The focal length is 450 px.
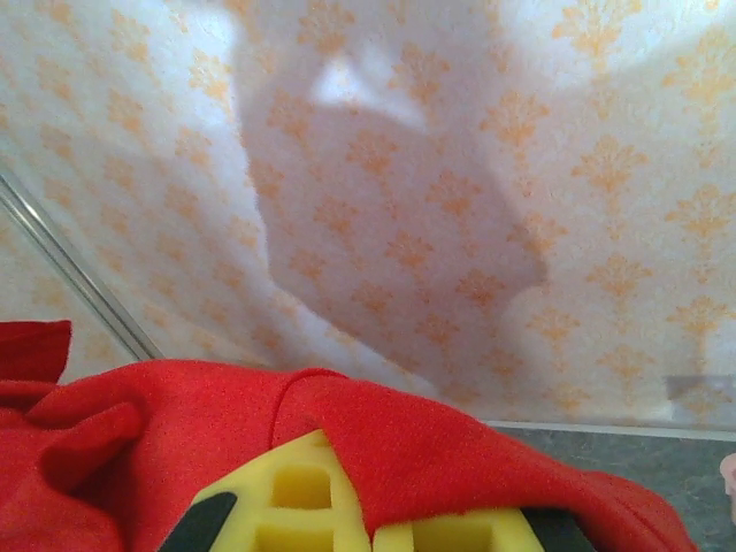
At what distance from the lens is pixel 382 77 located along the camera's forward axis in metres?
0.41

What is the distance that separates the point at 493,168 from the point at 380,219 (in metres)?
0.14

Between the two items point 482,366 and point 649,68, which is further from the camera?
point 482,366

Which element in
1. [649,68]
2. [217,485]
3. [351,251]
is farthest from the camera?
[351,251]

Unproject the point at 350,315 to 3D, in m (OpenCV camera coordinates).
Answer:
(-0.031, 0.060, 0.620)

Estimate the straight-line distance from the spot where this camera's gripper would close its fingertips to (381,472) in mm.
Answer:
26

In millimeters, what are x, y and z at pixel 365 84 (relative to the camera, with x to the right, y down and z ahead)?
(-7, -176, 421)

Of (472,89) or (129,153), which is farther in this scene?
(129,153)

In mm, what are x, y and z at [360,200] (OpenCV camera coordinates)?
(-14, -80, 502)

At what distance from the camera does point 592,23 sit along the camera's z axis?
1.112 ft

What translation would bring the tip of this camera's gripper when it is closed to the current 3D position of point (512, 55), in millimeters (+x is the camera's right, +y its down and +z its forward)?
(115, -214, 276)

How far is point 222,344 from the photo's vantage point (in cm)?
76.5

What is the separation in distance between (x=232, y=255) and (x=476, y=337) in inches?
13.64

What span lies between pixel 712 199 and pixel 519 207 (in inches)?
6.34

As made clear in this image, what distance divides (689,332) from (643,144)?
0.724 feet

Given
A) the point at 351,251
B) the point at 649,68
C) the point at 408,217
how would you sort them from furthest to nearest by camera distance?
the point at 351,251 → the point at 408,217 → the point at 649,68

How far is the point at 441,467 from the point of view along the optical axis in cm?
7.0

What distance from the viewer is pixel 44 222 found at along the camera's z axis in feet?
2.28

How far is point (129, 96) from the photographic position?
0.51m

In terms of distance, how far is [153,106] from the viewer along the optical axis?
1.679 feet

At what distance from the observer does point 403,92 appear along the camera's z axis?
41.5 cm

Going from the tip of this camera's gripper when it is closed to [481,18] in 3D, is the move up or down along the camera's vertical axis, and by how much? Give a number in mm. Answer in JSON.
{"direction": "up", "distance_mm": 240}

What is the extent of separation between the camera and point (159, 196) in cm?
59.7

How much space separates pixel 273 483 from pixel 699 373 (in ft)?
1.88

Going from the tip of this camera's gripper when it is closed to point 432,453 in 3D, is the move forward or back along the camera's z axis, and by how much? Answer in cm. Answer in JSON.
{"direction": "back", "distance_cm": 1.9}

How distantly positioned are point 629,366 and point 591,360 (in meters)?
0.04

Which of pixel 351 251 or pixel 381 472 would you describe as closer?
pixel 381 472
